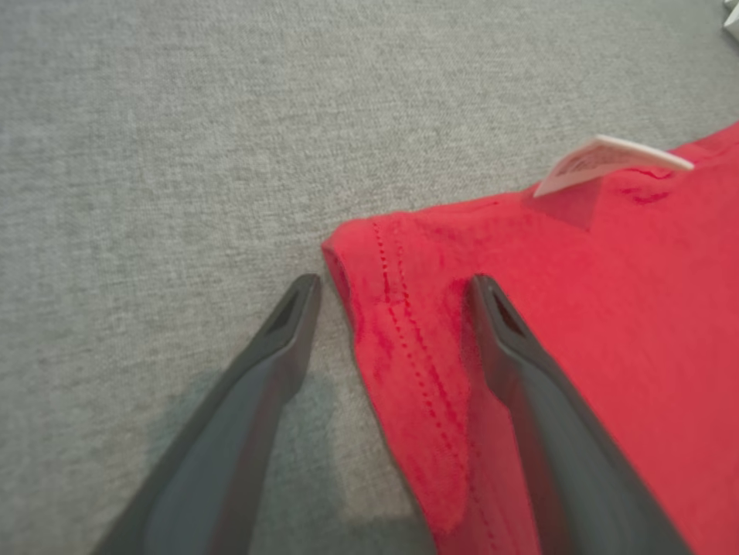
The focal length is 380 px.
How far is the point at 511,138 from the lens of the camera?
119 millimetres

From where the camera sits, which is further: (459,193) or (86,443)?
(459,193)

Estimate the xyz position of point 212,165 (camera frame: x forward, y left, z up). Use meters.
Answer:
(0.097, 0.040, 0.029)

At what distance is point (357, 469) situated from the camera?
0.084m

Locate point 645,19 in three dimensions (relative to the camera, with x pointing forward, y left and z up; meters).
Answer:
(0.163, -0.129, 0.121)

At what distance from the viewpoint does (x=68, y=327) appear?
8.1 centimetres

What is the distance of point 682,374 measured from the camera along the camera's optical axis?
0.345 ft

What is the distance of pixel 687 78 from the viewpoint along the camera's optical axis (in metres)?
0.153

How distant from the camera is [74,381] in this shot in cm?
7.8

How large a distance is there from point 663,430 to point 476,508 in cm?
5.9

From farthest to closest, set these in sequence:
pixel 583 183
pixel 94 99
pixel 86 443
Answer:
pixel 583 183 > pixel 94 99 > pixel 86 443

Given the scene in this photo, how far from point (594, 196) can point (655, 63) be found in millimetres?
89

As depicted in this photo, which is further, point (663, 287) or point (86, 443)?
point (663, 287)

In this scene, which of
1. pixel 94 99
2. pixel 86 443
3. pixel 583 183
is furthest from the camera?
pixel 583 183

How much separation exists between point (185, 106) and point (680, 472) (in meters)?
0.166

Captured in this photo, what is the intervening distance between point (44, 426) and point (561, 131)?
0.160 metres

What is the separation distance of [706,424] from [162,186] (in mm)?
160

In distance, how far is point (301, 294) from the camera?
88mm

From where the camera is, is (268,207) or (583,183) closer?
(268,207)

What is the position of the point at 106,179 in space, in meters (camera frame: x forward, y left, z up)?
(0.091, 0.063, 0.024)

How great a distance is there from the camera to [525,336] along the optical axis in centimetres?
8.1

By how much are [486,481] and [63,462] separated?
8.9 centimetres

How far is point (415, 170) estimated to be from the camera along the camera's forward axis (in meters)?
0.108
